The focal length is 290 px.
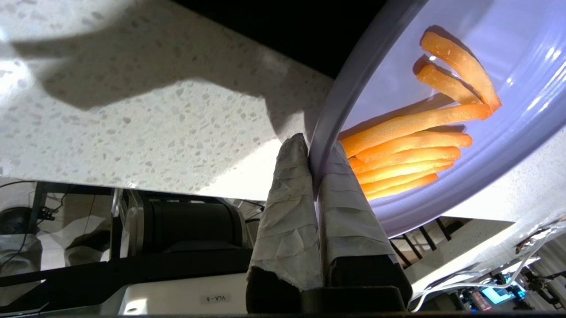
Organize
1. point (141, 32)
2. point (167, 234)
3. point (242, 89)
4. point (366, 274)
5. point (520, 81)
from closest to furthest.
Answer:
1. point (366, 274)
2. point (141, 32)
3. point (242, 89)
4. point (520, 81)
5. point (167, 234)

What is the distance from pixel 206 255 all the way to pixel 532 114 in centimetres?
37.2

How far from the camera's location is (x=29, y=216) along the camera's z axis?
1142mm

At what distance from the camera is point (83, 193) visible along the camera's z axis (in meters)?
1.14

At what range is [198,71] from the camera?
116 millimetres

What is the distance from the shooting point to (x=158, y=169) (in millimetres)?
147

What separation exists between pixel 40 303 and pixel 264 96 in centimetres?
30.9

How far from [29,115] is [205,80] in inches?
2.63

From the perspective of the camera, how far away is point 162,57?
0.11 m

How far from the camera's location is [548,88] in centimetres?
17.5

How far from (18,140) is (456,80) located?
0.20 m

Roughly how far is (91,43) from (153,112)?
3.4 cm

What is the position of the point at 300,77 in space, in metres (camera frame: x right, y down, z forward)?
(0.007, -0.039, 0.133)

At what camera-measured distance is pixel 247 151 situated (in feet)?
0.52

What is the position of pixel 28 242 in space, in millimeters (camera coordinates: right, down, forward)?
(-1046, 328, 1177)

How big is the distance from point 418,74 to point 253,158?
9.5 cm

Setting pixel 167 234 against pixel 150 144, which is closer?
pixel 150 144

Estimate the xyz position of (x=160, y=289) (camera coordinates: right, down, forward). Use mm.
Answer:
(-143, 148, 333)

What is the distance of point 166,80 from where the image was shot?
0.377ft

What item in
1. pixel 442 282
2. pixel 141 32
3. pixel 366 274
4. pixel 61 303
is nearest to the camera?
pixel 366 274

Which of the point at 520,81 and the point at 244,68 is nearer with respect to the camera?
the point at 244,68

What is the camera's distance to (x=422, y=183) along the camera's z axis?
186mm

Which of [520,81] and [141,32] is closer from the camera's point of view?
[141,32]
